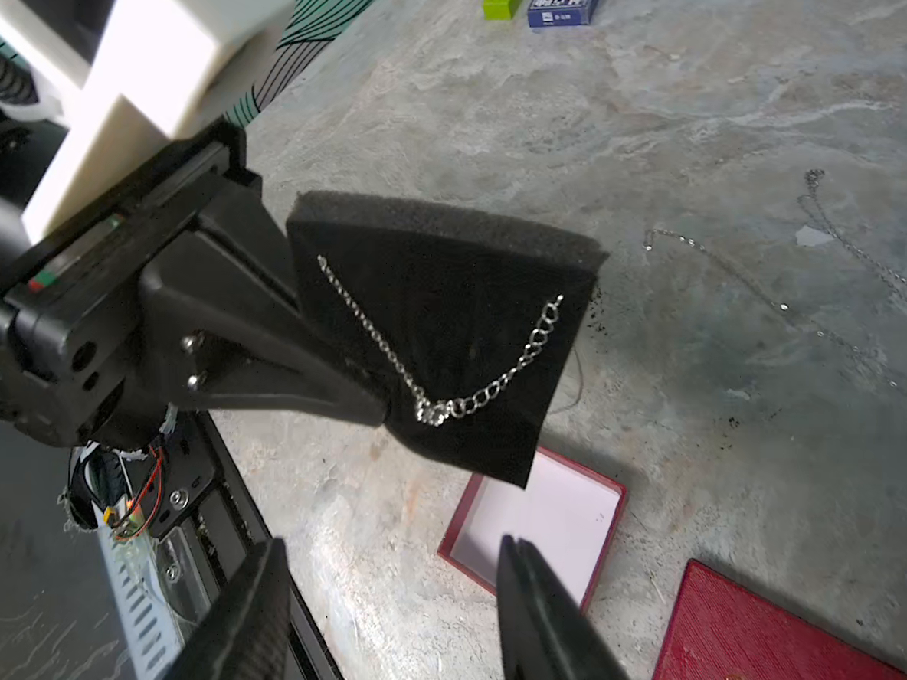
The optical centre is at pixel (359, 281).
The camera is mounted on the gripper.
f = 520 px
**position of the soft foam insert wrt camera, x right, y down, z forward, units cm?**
(2.2, 0.6, 13.4)

